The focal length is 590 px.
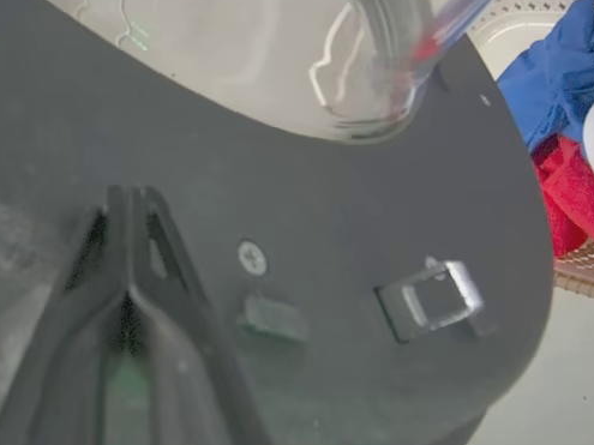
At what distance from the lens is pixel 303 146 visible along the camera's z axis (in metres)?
0.198

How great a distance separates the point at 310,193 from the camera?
18.6cm

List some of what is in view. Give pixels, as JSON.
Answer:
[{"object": "latch hook", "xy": [433, 299]}]

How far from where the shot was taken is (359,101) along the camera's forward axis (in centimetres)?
22.1

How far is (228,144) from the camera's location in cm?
17.3

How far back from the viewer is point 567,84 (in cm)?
48.9
